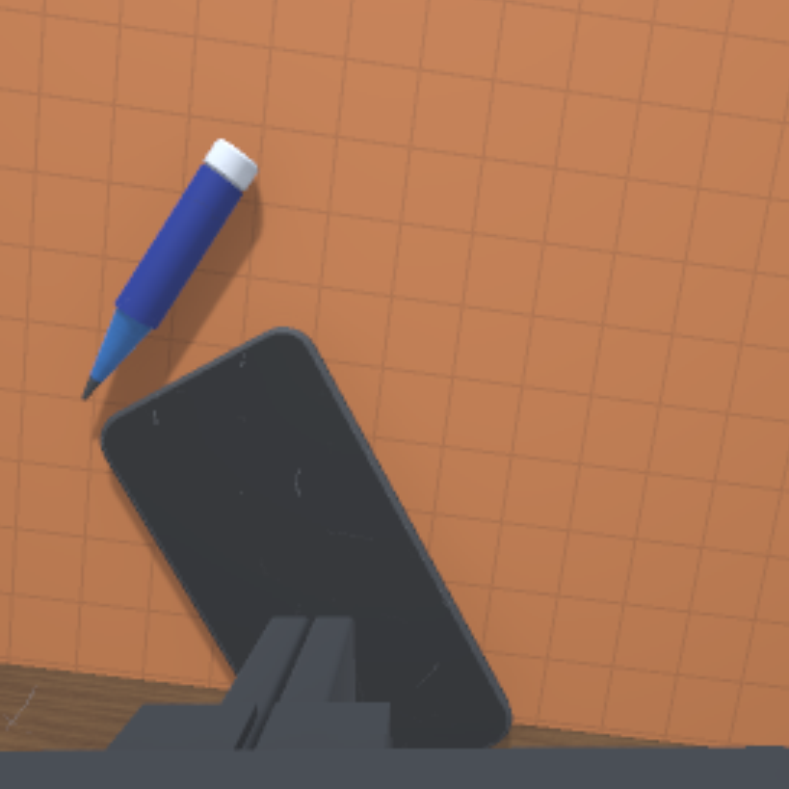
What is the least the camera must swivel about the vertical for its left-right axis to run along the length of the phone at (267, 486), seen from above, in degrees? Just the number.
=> 62
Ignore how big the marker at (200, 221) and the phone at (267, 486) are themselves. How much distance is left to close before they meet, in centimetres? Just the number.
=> 0.9
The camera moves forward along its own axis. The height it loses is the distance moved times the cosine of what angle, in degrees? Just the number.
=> 4
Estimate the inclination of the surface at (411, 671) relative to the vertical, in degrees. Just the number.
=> 90
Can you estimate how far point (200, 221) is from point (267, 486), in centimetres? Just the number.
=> 8.2
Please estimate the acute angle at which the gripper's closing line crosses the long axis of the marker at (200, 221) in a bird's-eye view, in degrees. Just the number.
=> 54
